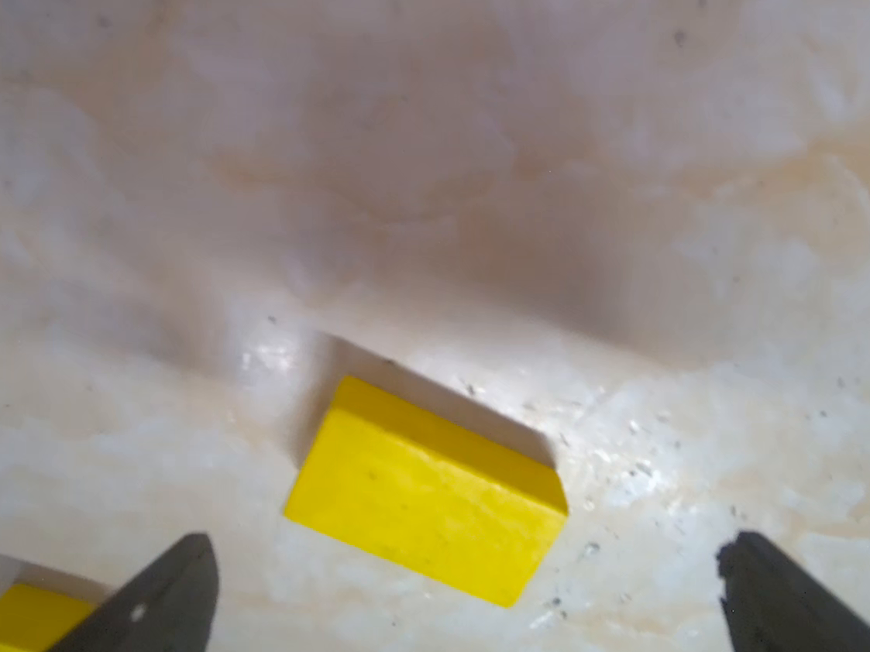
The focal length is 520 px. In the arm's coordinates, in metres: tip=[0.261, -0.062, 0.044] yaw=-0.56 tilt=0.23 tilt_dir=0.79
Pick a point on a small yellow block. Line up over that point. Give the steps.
Small yellow block: pixel (410, 489)
Spot straight below the gripper: (462, 482)
Gap right in the image ≈ -0.012 m
Gap up in the image ≈ -0.002 m
Image right, in the arm's axes = (cos(yaw), sin(yaw)) = (cos(-0.56), sin(-0.56)) = (0.847, -0.531)
Image up, in the arm's axes = (-sin(yaw), cos(yaw)) = (0.531, 0.847)
Move = gap right × image right + gap up × image up = -0.012 × (0.847, -0.531) + (-0.002) × (0.531, 0.847) = (-0.011, 0.005) m
New position = tip + move = (0.261, -0.062) + (-0.011, 0.005) = (0.250, -0.057) m
Distance to move = √((-0.011)² + 0.005²) = 0.012 m
Lined up before moving (within 0.02 m)? 0.012 < 0.02, so yes
